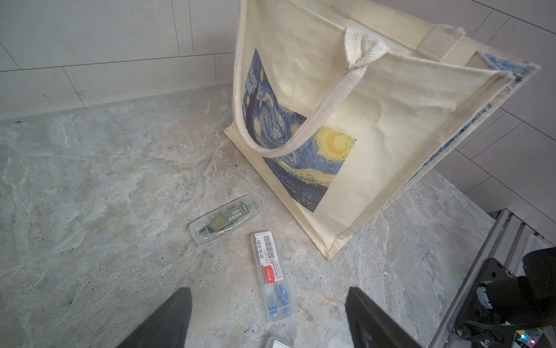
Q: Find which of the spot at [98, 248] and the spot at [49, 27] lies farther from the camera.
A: The spot at [49, 27]
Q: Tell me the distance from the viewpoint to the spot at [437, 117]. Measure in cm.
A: 16.5 centimeters
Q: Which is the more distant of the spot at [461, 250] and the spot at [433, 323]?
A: The spot at [461, 250]
